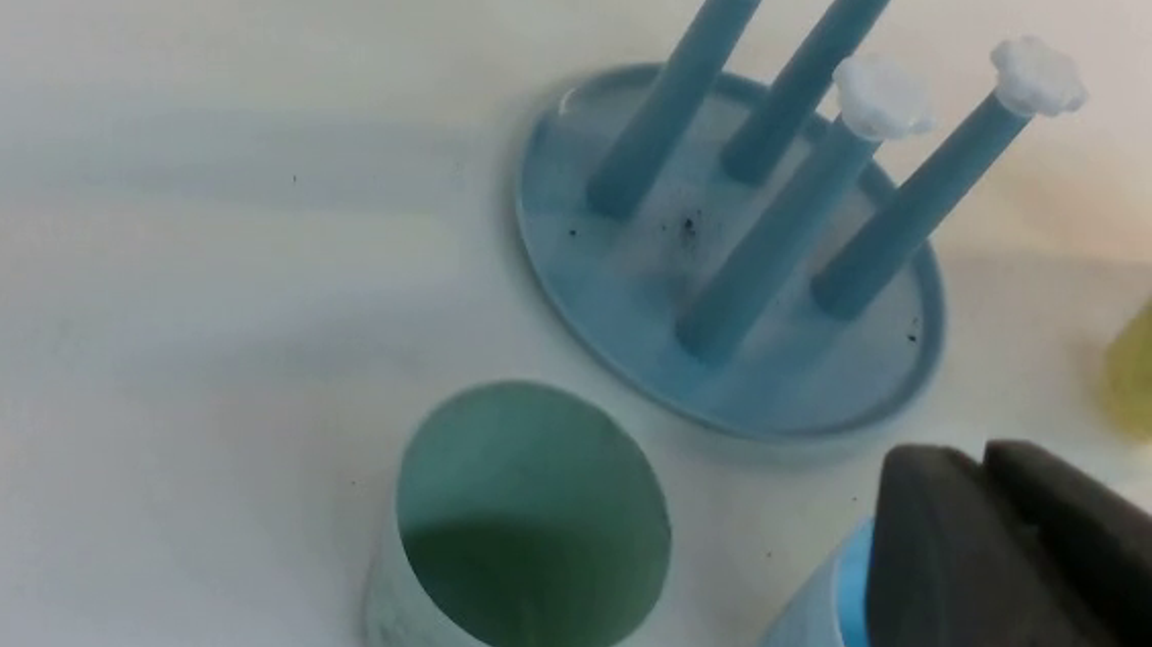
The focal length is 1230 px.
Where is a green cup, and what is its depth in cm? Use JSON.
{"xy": [525, 550], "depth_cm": 39.6}
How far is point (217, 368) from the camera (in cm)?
43.0
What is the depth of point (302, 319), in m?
0.45
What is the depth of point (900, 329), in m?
0.54
